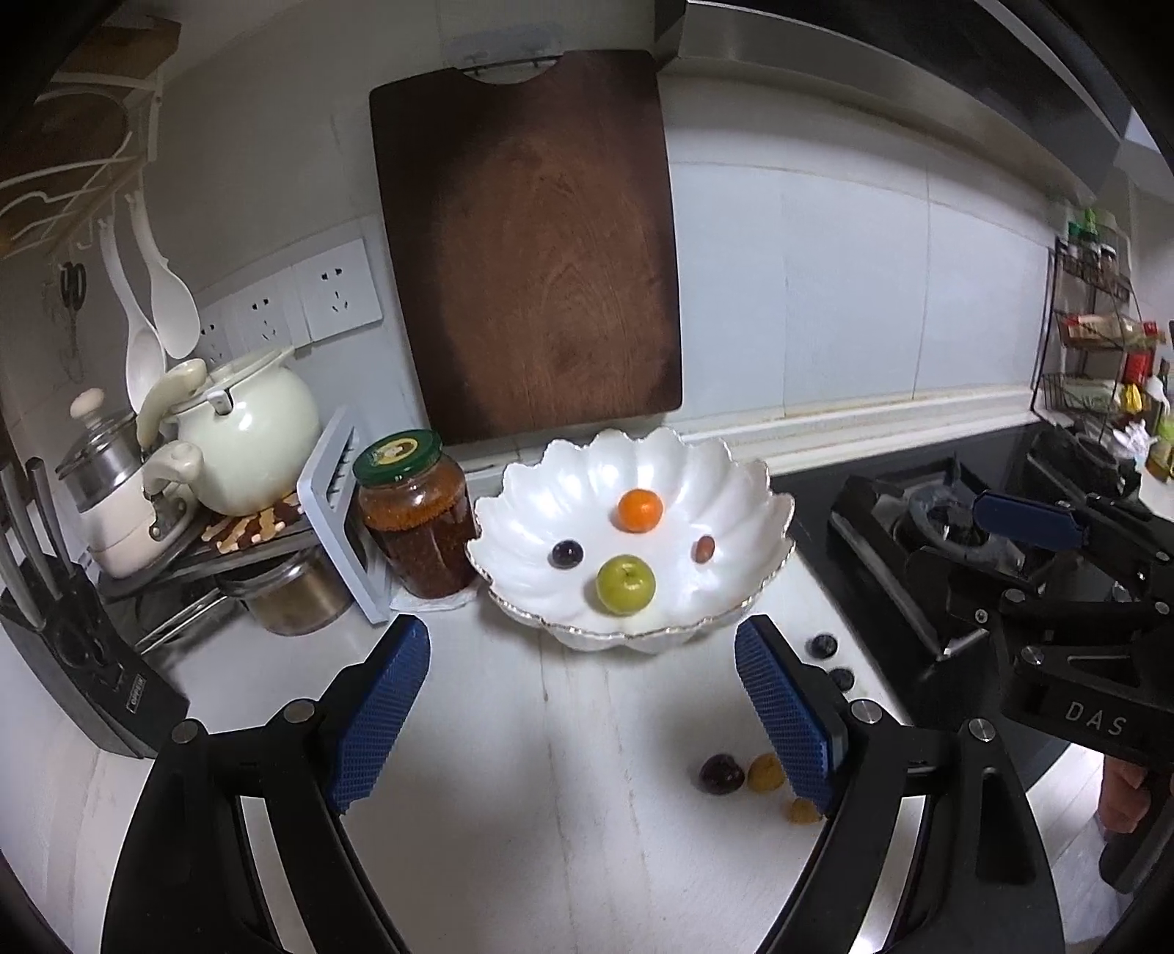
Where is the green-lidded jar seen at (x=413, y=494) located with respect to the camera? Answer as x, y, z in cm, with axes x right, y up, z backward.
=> (-13.8, 0.3, -35.2)
